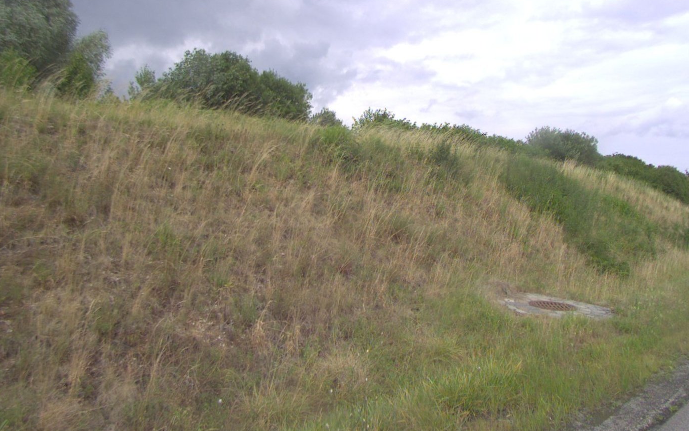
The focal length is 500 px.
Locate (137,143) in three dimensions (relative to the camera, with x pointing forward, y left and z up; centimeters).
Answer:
(824, 342, 115)

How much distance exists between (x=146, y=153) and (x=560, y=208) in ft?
43.5

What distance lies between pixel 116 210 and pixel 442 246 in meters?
6.12

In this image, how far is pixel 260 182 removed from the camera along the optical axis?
29.7ft

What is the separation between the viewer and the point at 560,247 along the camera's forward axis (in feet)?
44.6

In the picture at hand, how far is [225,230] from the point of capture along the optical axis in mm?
7534

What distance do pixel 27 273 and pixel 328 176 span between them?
6.51m

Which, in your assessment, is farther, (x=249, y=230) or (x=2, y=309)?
(x=249, y=230)

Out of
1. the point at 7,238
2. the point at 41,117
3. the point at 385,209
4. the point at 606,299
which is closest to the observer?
the point at 7,238

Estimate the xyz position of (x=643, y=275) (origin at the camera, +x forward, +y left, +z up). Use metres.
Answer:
(13.93, -8.37, -1.62)

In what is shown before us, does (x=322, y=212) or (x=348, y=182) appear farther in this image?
(x=348, y=182)

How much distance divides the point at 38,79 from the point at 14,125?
136 cm

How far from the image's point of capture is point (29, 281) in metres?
5.19

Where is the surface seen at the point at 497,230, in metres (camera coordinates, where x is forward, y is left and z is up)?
(12.73, -3.90, -0.38)

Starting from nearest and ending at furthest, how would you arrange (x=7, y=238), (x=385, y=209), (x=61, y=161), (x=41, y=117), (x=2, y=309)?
1. (x=2, y=309)
2. (x=7, y=238)
3. (x=61, y=161)
4. (x=41, y=117)
5. (x=385, y=209)

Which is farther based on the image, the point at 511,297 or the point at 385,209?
the point at 385,209

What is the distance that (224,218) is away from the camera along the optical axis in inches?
303

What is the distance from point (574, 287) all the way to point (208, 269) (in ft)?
24.2

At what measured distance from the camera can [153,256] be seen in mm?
6414

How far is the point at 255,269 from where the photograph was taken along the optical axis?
7.05 m

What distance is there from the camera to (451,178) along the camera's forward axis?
1444 centimetres

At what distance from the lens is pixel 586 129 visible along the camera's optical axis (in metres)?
58.9

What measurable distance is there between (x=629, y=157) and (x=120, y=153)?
2734 inches
